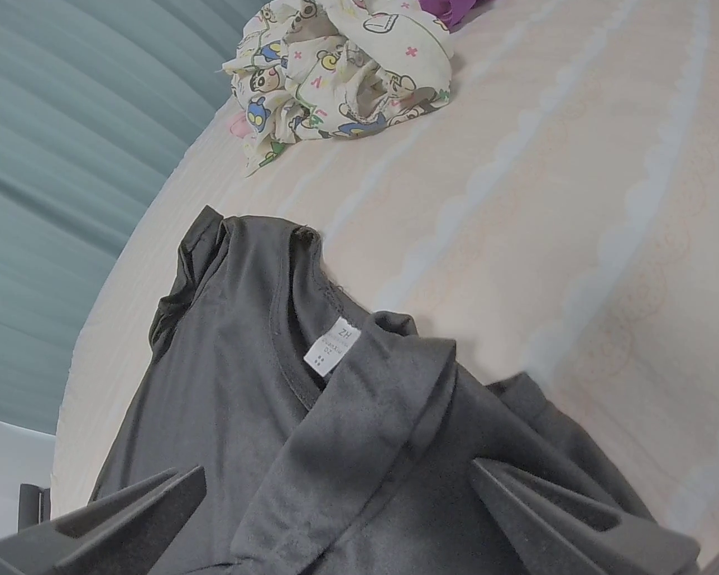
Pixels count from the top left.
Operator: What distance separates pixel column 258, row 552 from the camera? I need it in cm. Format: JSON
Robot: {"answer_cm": 10}
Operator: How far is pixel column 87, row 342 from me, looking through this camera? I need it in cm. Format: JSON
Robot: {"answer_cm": 73}
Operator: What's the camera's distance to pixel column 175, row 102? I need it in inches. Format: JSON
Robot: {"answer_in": 42}
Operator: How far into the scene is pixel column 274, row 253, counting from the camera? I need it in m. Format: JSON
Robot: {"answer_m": 0.21}
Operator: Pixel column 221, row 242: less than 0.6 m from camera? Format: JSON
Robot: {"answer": true}
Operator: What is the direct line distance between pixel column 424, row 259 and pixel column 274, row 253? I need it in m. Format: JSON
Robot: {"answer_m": 0.12}
